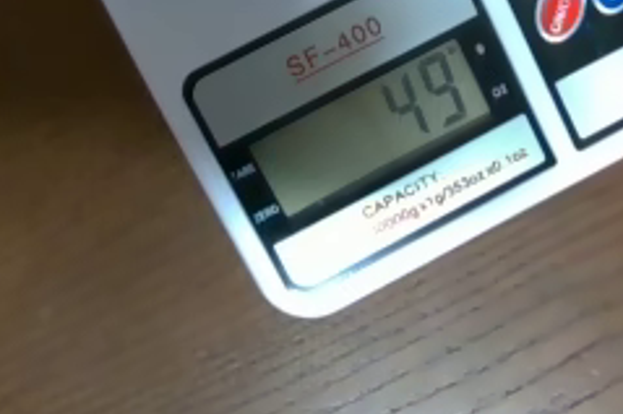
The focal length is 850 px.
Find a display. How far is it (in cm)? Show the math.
Location: (420, 102)
Opposite edges: (266, 181), (473, 77)
Apparent size = √((473 - 266)² + (181 - 77)²) = 232 px
True size ≈ 5.2 cm
Depth = focal length · true size / apparent size = 850 · 5.2 / 232 = 19.1 cm
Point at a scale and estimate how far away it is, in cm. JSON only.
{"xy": [426, 32], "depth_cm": 18.7}
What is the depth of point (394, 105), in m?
0.188
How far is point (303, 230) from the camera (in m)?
0.189
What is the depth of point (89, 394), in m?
0.200
